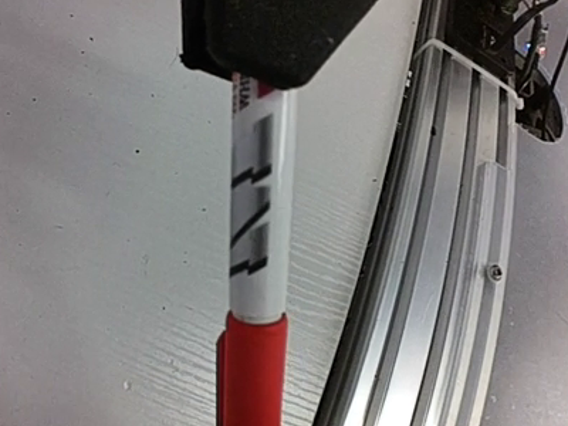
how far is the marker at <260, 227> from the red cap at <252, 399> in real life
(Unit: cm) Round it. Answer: About 3 centimeters, straight-line.
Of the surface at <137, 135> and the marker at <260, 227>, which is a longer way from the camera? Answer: The surface at <137, 135>, I'd say.
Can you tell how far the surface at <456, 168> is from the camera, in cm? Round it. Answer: Approximately 32 centimeters.
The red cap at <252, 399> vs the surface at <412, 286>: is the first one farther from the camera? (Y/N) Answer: N.
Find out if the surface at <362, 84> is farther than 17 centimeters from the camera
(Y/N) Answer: Y.
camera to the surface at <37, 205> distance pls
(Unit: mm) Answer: Close to 218 millimeters.
